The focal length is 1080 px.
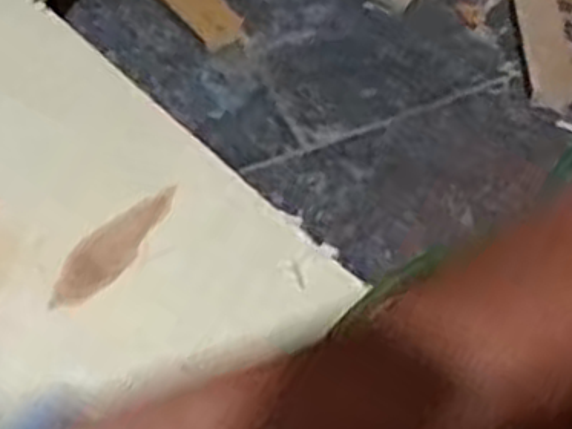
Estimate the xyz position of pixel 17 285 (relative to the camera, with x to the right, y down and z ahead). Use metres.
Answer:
(-0.149, 0.039, 0.619)

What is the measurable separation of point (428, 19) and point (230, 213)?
266 mm

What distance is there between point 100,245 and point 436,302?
31.4 cm

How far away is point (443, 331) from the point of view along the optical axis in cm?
34.5

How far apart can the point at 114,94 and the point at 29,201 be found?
0.08m

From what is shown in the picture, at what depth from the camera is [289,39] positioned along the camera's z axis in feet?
2.67

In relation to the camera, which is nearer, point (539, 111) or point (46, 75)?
point (46, 75)

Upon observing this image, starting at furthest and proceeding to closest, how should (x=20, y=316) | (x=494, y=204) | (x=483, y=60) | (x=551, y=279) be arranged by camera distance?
(x=483, y=60) > (x=494, y=204) > (x=20, y=316) > (x=551, y=279)

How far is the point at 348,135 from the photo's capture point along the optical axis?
74.7cm

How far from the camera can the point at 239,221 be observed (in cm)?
64.5

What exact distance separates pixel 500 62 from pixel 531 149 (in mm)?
81

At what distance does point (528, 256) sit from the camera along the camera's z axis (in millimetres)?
357

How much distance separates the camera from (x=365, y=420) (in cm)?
34.9

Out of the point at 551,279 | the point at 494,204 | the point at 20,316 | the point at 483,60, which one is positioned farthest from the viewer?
the point at 483,60

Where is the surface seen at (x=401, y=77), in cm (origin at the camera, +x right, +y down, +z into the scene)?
(8.4, -10.0, 78.2)

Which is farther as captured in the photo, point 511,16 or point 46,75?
point 511,16

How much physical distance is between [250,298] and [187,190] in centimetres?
7.5

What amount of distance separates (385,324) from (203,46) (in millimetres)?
484

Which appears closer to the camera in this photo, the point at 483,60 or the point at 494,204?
the point at 494,204

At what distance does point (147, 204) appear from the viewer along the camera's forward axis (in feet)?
2.10

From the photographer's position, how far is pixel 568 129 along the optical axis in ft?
2.46

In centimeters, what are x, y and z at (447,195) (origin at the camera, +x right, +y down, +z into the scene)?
(10.8, -1.3, 71.8)

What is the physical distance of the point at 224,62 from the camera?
790mm
